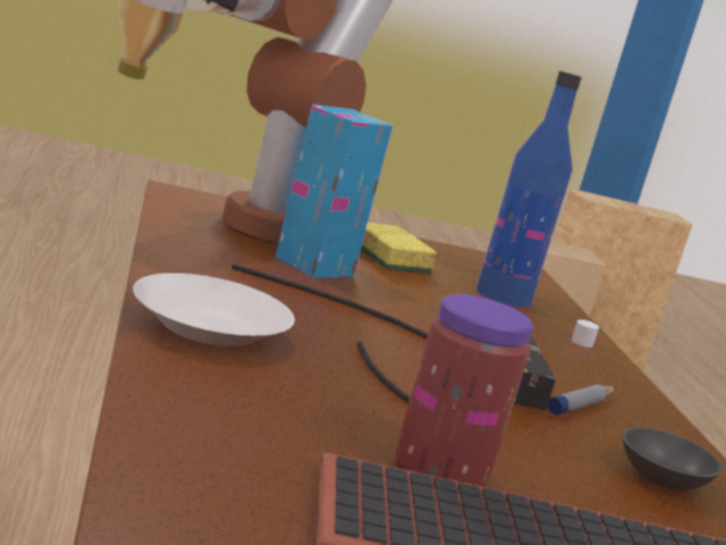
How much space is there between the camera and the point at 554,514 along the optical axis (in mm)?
821

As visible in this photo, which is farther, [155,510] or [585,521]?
[585,521]

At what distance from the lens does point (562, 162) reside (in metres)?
1.373

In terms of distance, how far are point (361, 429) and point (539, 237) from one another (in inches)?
21.61

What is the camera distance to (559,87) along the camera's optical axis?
136.7 cm

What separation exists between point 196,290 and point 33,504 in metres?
1.387

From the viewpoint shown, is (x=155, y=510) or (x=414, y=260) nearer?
(x=155, y=510)

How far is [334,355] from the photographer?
42.47 inches

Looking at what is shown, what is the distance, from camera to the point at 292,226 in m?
1.334

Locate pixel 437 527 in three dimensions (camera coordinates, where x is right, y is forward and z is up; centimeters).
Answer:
(5.1, 75.8, -17.5)

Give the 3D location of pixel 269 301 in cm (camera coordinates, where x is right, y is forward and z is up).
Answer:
(-9.4, 111.7, -2.9)

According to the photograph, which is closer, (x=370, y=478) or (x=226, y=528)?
(x=226, y=528)

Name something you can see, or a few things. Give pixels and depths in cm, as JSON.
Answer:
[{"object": "sponge", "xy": [397, 249], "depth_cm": 142.9}, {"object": "plate", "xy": [212, 309], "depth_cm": 110.8}, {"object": "cylinder", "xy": [584, 333], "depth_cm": 132.1}, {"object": "box", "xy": [332, 192], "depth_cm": 128.6}]

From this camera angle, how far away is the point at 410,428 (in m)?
0.859

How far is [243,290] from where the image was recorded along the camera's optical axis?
1.131 metres

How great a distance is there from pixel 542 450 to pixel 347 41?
642 mm

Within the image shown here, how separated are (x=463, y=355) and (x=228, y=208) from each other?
2.222 feet

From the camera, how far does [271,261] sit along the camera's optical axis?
4.380 feet
